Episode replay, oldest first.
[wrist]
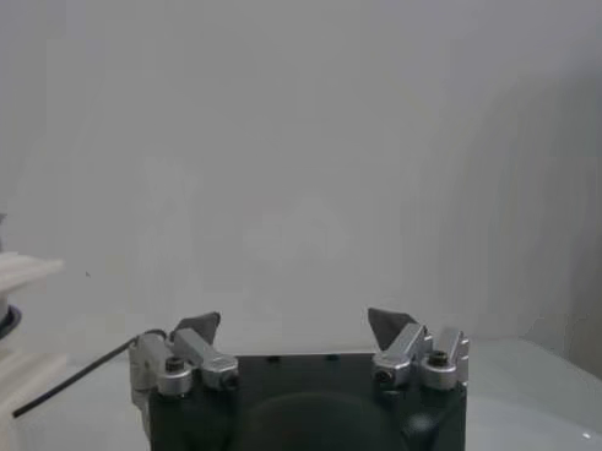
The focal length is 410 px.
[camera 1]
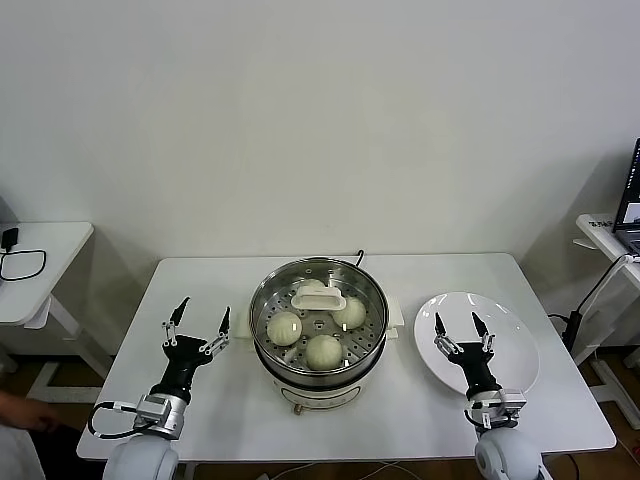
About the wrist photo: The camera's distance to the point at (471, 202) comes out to 59 centimeters.
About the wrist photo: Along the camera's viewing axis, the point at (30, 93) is 51 centimeters out.
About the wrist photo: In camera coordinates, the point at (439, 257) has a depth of 59 centimeters.
